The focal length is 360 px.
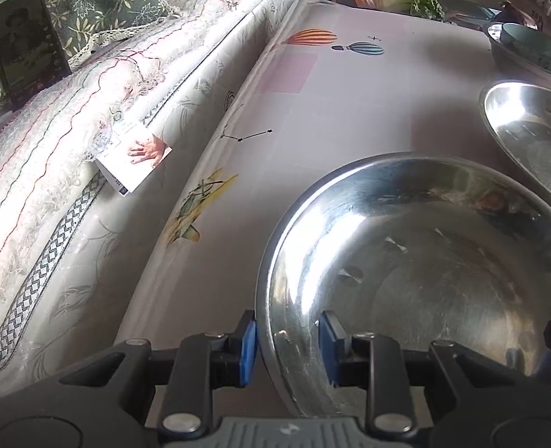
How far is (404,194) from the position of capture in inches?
7.94

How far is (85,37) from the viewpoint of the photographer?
0.333m

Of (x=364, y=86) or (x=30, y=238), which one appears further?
(x=364, y=86)

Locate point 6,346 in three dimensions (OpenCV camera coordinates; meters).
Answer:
(-0.202, 0.089, 0.200)

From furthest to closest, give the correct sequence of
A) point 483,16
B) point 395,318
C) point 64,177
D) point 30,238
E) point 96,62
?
point 483,16 > point 96,62 > point 64,177 > point 30,238 > point 395,318

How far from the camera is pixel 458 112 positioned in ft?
0.992

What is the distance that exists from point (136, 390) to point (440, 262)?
0.174 m

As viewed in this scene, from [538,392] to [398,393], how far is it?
34 mm

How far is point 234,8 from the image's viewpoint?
0.464 metres

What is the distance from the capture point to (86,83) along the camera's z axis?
0.792 ft

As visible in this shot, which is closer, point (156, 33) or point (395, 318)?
point (395, 318)

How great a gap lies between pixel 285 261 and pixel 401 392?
10.4 centimetres

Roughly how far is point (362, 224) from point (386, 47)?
0.315m

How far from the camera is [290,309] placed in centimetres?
16.1

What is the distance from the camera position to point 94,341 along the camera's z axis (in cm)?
27.6

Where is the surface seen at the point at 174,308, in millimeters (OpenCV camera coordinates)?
(-59, 48, 198)

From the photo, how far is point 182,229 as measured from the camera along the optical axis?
235 millimetres

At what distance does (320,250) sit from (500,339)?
11.5cm

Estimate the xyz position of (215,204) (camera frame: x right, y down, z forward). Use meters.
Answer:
(-0.041, -0.013, 0.245)

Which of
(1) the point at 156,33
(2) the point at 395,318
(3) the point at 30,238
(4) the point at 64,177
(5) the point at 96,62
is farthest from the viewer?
(1) the point at 156,33

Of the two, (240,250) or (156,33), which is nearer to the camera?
(240,250)

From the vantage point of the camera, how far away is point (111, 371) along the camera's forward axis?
0.080 meters

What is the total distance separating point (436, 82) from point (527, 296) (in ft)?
0.850
